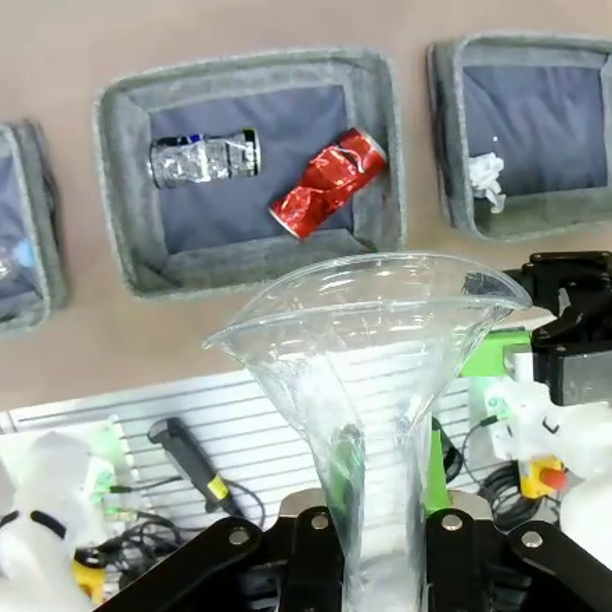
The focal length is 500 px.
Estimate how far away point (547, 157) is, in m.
0.567
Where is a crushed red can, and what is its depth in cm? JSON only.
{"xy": [344, 166], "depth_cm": 48.4}
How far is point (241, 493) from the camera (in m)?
0.827
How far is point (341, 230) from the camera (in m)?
0.548
